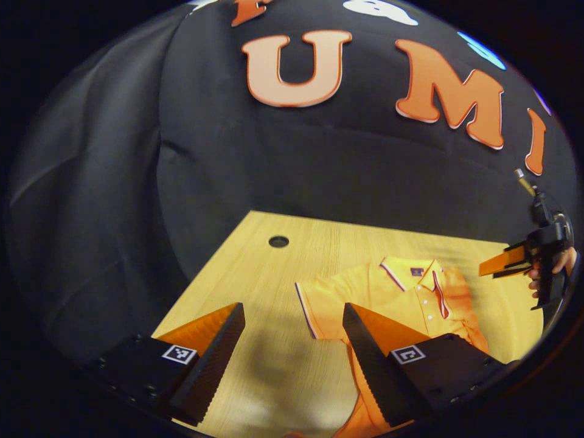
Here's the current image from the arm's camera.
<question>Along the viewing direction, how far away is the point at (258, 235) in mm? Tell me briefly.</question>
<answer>Somewhere near 558 millimetres.</answer>
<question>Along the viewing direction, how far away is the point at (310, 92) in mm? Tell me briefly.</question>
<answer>Somewhere near 406 millimetres.</answer>
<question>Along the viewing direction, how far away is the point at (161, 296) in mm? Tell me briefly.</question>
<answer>Somewhere near 536 millimetres.</answer>
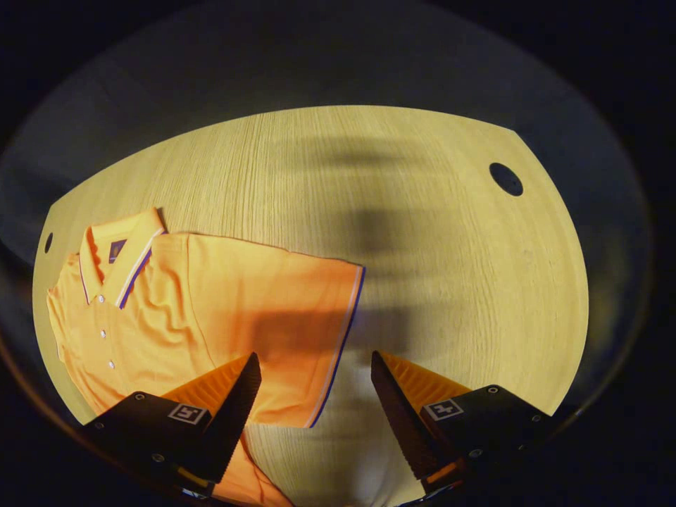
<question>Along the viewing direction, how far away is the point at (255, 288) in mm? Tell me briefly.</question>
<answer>Somewhere near 157 millimetres.</answer>
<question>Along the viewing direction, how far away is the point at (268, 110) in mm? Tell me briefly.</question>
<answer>Somewhere near 222 millimetres.</answer>
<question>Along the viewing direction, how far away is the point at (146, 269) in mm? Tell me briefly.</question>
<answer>Somewhere near 147 millimetres.</answer>
